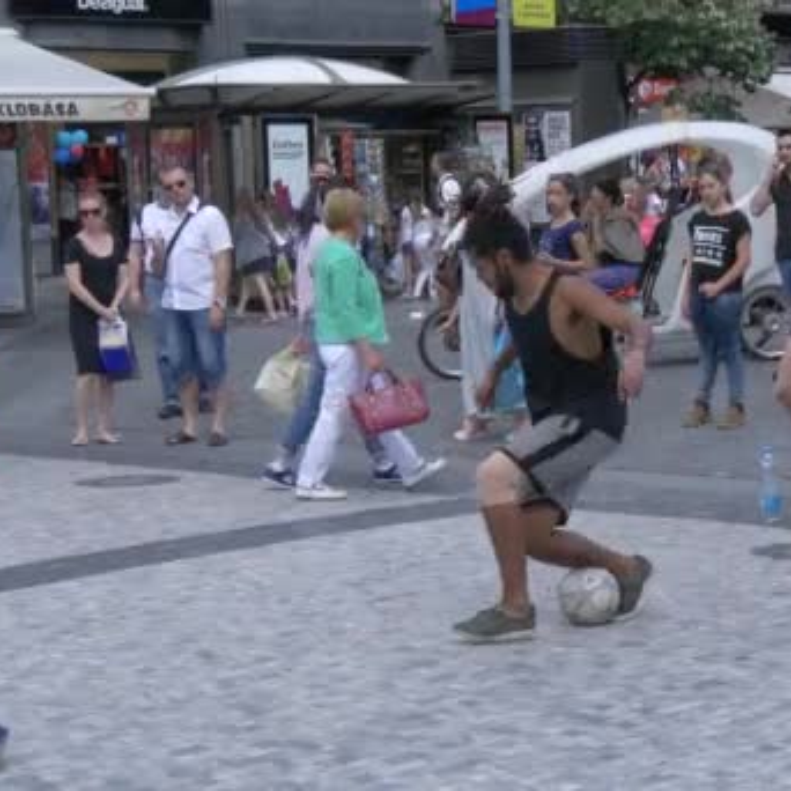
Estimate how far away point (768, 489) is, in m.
10.008
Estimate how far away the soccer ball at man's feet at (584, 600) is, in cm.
767.6
